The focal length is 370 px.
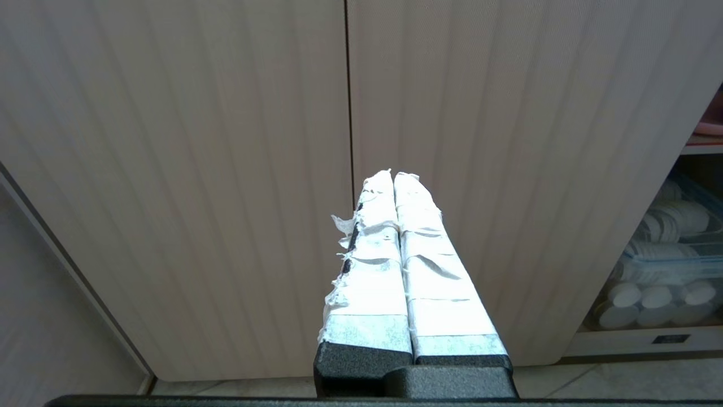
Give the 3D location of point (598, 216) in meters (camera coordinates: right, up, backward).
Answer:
(0.337, -0.011, -0.523)

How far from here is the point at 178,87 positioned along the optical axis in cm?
38.5

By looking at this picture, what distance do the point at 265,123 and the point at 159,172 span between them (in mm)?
152

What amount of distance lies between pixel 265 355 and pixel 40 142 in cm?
50.4

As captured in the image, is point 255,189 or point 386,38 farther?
point 255,189

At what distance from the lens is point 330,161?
1.470 ft

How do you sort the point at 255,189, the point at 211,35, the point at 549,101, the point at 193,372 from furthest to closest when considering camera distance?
the point at 193,372 > the point at 255,189 > the point at 549,101 > the point at 211,35

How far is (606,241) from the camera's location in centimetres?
55.6

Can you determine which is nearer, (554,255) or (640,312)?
(554,255)

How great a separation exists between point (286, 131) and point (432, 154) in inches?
6.89

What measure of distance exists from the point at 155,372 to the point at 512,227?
749mm

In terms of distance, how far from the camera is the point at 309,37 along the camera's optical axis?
359mm

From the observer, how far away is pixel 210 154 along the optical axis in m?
0.435

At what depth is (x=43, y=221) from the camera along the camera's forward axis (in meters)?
0.542

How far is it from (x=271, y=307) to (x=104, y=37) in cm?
43.7

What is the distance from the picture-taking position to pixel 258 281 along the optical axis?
57.8 cm

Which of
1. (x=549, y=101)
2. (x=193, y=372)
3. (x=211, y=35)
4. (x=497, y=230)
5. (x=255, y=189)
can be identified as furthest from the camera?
(x=193, y=372)

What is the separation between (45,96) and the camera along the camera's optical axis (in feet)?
1.276

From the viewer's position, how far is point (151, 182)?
0.457 metres

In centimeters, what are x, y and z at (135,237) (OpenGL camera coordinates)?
(-31.8, -4.1, -51.6)

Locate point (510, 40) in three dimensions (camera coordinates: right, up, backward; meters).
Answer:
(0.150, 0.169, -0.371)

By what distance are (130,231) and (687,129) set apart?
0.727 m
